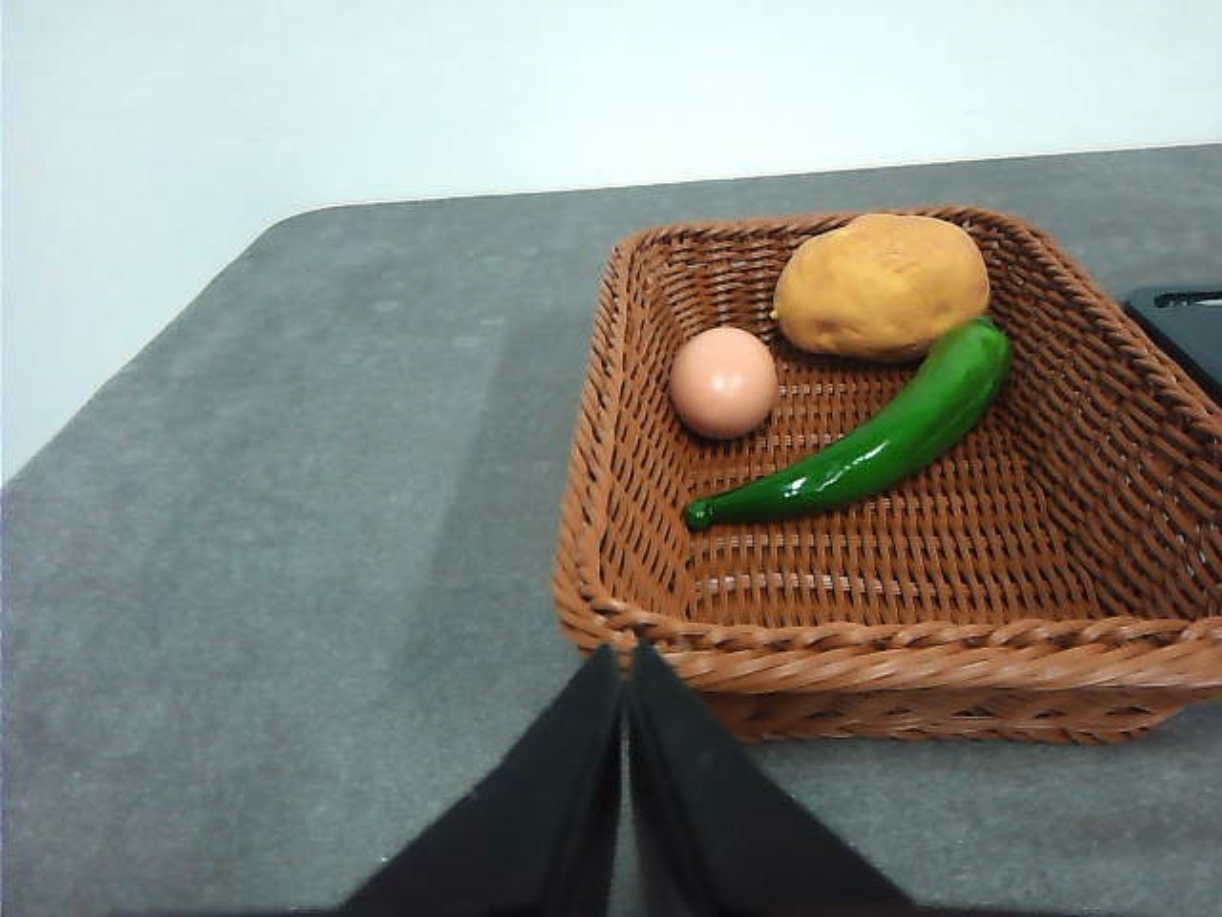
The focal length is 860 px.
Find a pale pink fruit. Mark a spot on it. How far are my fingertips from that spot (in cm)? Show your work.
Where the fingertips would meet: pixel (632, 667), depth: about 12.3 cm
Pale pink fruit: pixel (724, 379), depth: about 33.7 cm
Ahead = object depth - fingertip depth = 33.7 - 12.3 = 21.4 cm
Right of the fingertips: about 3.8 cm
Down from the fingertips: about -6.1 cm
Total distance = sqrt(ahead^2 + right^2 + down^2) = sqrt(21.4^2 + 3.8^2 + (-6.1)^2) = 22.6 cm
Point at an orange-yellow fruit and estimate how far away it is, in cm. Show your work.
Position in the image: (879, 285)
Opposite edges: (776, 288), (990, 288)
Span in pixels = 990 - 776 = 214 px
Actual span: about 9.1 cm
Distance from the camera = focal length * actual span / span in pixels = 860 * 9.1 / 214 = 36.6 cm
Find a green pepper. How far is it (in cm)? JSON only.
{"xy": [860, 449], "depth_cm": 31.0}
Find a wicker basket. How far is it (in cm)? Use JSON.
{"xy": [860, 660], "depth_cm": 19.3}
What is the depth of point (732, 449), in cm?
35.4
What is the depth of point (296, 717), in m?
0.269
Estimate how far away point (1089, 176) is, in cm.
64.0
